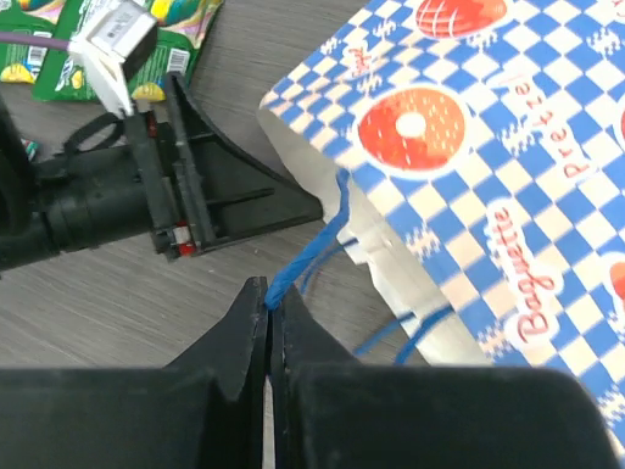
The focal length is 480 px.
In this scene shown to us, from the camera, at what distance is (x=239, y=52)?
453 mm

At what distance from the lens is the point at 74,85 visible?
0.45m

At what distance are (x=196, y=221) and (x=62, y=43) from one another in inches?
6.55

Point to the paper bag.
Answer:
(503, 178)

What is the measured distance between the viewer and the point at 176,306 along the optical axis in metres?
0.40

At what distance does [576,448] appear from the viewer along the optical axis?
3.3 centimetres

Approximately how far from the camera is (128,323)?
1.333 ft

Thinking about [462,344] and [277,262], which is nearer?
[462,344]

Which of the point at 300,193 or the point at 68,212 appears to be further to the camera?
the point at 300,193

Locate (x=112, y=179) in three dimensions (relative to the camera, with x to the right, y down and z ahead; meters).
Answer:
(-0.112, -0.031, 0.259)

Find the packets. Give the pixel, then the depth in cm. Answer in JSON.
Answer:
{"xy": [188, 14], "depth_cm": 44.3}

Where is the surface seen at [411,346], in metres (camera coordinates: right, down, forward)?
(0.073, 0.084, 0.363)

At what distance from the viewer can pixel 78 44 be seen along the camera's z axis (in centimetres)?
26.9

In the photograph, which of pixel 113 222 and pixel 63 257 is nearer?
pixel 113 222

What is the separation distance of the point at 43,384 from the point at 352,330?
0.36 metres

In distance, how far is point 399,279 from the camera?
0.38m

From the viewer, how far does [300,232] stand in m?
0.40

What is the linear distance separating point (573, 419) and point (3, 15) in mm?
611

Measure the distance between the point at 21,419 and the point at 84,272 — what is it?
1.430 ft
